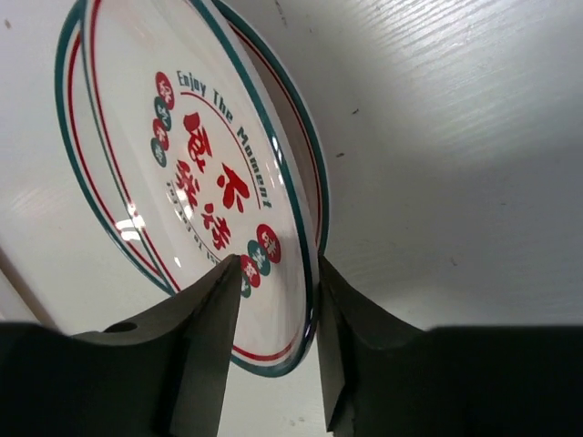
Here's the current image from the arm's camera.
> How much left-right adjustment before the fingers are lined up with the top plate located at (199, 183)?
42 mm to the left, roughly.
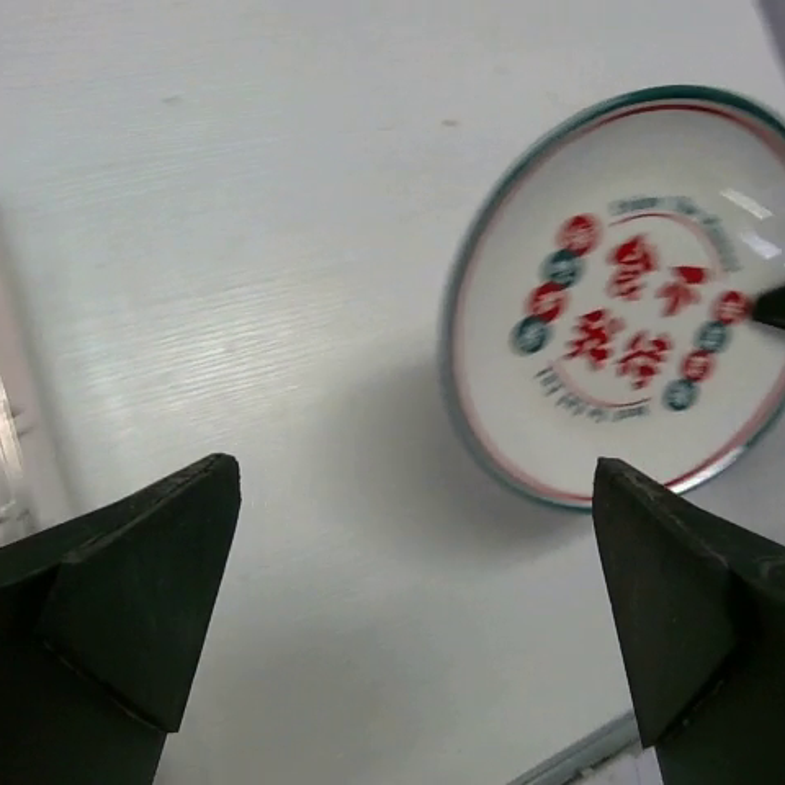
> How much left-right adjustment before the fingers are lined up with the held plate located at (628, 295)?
97 mm to the right, roughly.
